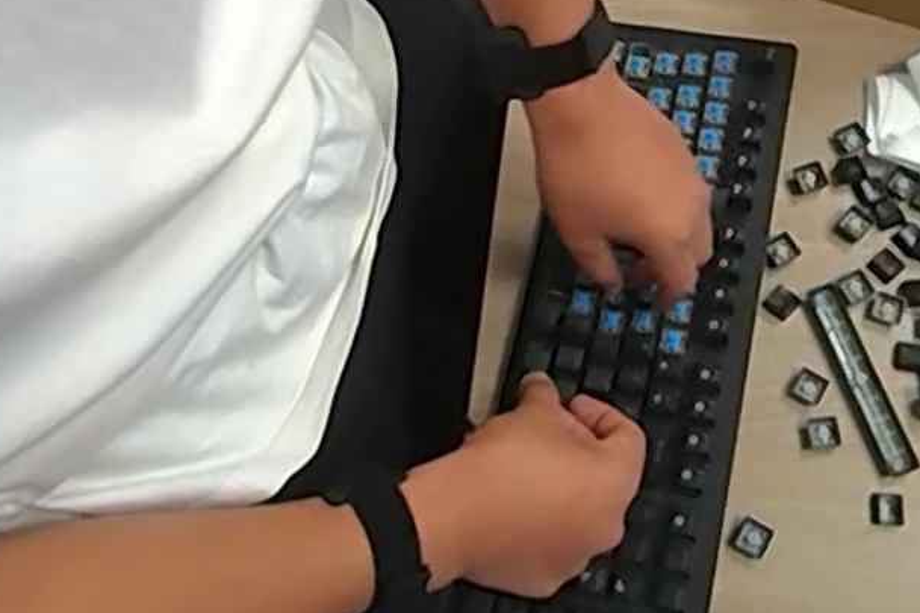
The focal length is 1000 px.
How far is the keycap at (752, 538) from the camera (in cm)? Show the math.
Opposite edges: (731, 527), (768, 548)
Physical size ≈ 2.4 cm
Size in the image = √((768 − 731)² + (548 − 527)²) = 43 px
Depth = focal length × physical size ÷ size in the image = 1000 × 2.4 ÷ 43 = 55.8 cm
